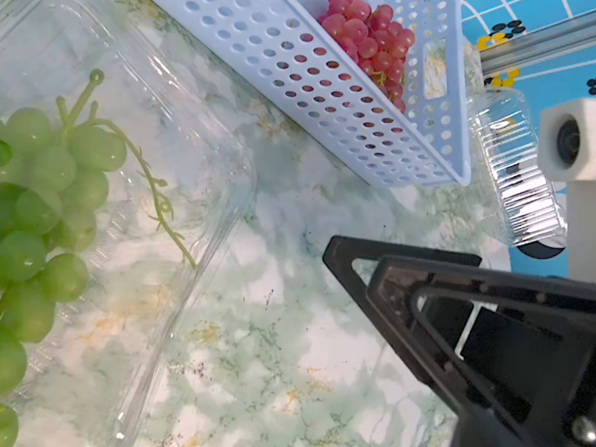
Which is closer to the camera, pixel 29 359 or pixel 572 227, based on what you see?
pixel 29 359

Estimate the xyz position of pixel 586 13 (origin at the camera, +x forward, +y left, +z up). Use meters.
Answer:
(0.839, -0.436, 0.311)

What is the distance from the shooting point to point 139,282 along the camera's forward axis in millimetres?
267

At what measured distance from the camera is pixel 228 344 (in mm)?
319

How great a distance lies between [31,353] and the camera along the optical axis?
0.702 feet

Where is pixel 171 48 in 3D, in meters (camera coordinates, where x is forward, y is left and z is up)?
(0.304, 0.083, 0.108)

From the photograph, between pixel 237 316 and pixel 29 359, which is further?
pixel 237 316

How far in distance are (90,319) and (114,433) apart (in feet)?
0.176

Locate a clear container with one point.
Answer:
[150,348]

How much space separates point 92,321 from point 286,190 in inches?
7.45

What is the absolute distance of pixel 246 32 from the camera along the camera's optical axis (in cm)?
30.6

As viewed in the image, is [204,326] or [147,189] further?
[204,326]

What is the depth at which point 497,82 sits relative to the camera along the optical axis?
94.2 cm

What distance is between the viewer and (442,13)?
0.535 metres

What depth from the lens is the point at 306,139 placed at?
1.376 ft

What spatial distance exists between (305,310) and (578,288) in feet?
0.720

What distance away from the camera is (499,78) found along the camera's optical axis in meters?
0.938

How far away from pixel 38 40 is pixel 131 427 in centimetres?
19.4
